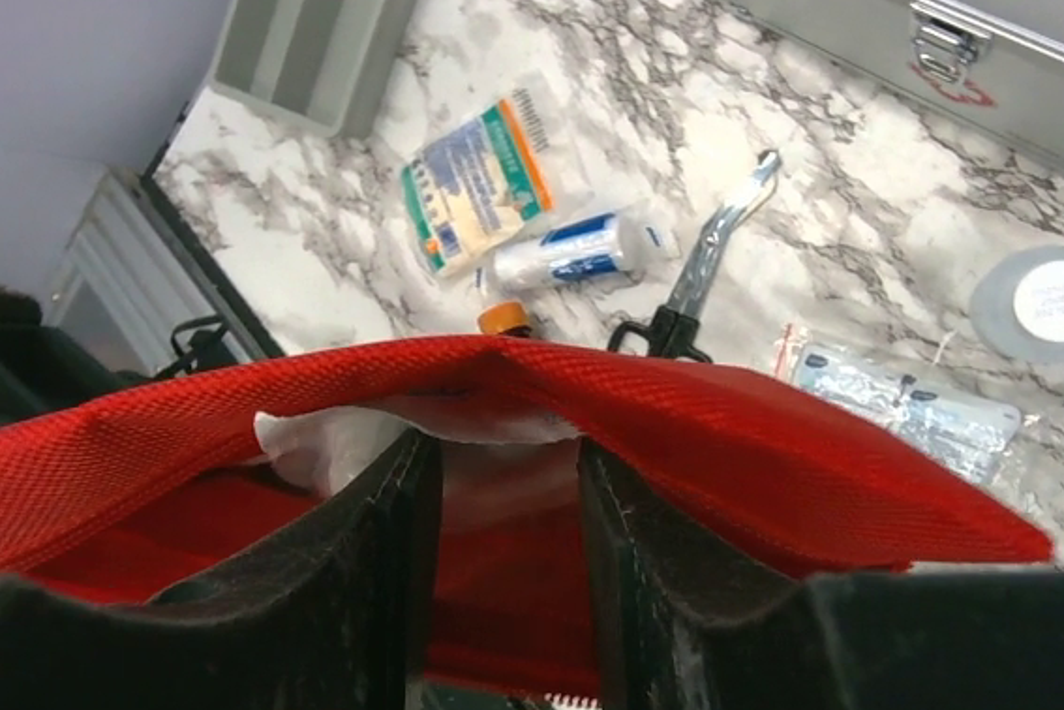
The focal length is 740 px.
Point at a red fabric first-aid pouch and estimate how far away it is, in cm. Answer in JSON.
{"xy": [102, 498], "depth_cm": 12.8}
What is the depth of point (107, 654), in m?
0.041
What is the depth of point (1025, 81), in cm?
26.6
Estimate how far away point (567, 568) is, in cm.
14.7
